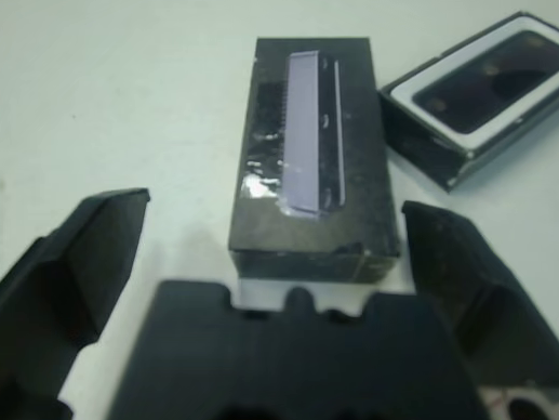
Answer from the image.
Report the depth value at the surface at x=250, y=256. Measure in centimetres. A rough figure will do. 10 cm
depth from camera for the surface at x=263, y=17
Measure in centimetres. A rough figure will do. 22 cm
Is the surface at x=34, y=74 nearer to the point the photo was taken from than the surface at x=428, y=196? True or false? false
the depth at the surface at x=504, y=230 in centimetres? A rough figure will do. 13 cm
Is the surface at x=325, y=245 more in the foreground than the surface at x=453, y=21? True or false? true
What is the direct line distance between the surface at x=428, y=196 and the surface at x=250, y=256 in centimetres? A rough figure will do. 9 cm
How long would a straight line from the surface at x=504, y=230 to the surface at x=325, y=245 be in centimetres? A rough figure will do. 8 cm
